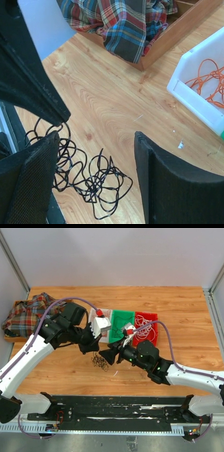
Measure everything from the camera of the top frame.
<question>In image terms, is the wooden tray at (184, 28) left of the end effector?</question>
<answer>No.</answer>
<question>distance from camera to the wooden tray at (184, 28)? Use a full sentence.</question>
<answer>Along the camera's viewing axis, the wooden tray at (184, 28) is 43.8 centimeters out.</answer>
